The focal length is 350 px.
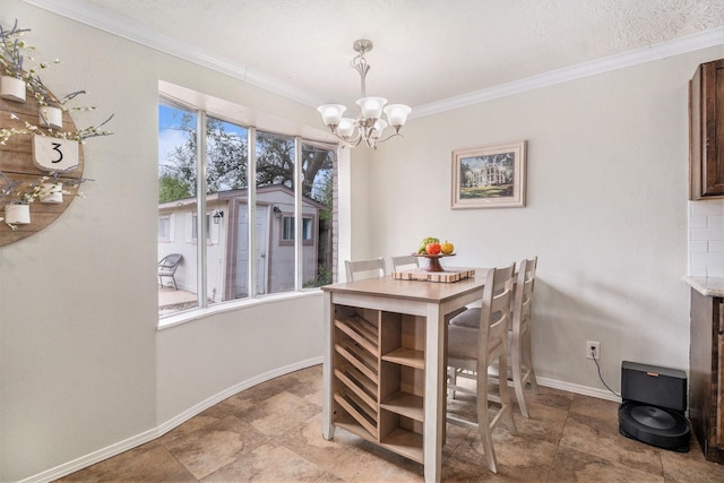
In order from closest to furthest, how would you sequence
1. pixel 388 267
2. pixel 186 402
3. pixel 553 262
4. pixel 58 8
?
pixel 58 8, pixel 186 402, pixel 553 262, pixel 388 267

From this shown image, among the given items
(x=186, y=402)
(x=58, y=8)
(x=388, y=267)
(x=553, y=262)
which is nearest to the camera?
(x=58, y=8)

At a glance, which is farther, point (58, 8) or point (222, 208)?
point (222, 208)

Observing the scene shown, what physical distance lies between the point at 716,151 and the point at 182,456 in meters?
3.45

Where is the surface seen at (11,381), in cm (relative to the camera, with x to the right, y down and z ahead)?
(-166, 66, 164)

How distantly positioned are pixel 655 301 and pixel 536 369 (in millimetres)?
964

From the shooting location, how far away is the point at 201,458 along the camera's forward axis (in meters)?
1.89

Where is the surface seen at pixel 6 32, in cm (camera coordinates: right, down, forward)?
(-164, -97, 160)

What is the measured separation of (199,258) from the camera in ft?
8.67

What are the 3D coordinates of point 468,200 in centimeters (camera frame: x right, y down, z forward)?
(96, -37, 310)

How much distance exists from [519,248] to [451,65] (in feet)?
5.06

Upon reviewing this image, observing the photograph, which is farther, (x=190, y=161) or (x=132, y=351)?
(x=190, y=161)

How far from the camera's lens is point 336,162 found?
371 centimetres

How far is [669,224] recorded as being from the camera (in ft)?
7.59

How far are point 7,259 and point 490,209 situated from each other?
313 centimetres

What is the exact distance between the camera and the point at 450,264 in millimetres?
3234

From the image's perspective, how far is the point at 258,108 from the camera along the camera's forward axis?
2.75m

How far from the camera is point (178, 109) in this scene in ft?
8.26

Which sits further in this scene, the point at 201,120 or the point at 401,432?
the point at 201,120

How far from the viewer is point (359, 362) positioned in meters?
1.91

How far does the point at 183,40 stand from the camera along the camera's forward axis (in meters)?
2.22

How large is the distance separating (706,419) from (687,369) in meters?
0.54

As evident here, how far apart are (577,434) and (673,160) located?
189 centimetres
